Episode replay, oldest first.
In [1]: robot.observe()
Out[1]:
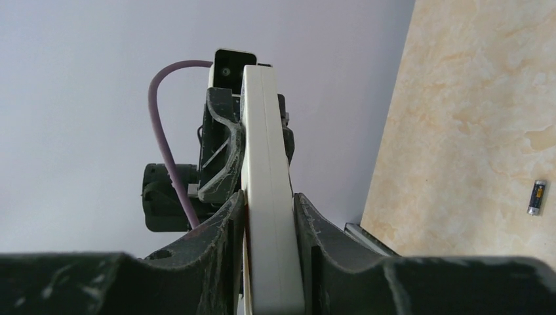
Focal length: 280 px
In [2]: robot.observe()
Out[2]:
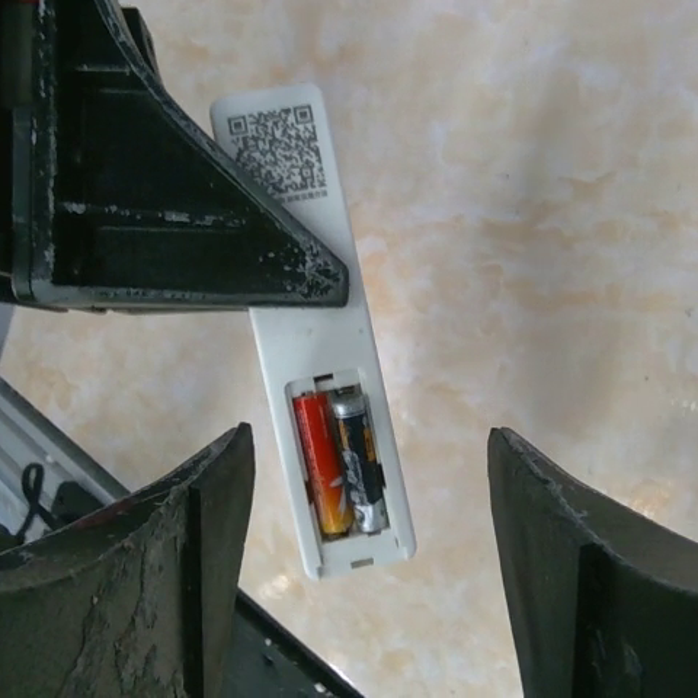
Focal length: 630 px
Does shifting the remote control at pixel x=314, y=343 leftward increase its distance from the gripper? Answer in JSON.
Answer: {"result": true}
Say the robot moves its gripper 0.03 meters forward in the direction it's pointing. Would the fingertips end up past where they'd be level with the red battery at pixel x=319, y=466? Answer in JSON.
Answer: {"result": true}
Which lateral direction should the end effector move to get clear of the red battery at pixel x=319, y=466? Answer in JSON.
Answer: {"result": "right"}
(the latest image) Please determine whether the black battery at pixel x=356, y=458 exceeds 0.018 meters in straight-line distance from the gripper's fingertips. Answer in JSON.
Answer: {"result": true}
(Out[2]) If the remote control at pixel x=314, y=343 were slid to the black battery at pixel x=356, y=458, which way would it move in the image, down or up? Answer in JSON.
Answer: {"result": "down"}
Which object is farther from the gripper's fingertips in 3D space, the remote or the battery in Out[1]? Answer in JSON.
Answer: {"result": "battery"}
